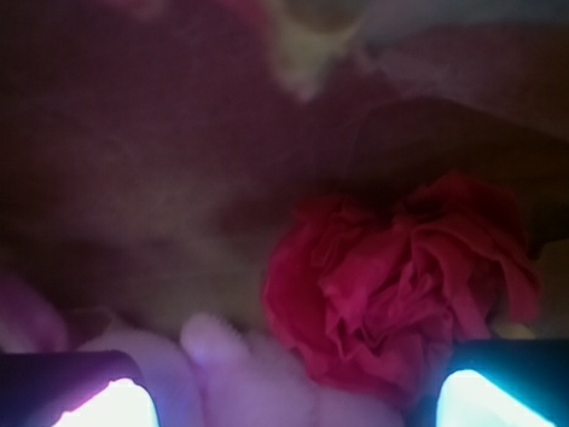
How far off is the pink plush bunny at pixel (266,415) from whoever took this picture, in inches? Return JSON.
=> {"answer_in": 3.4}
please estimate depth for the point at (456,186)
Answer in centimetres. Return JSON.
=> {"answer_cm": 8.9}
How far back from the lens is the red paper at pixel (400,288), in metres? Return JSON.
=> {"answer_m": 0.076}
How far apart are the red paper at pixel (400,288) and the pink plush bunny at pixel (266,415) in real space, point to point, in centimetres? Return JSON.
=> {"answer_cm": 4.2}
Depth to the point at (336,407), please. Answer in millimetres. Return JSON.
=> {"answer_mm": 90}
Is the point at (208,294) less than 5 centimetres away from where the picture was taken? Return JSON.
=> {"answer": false}
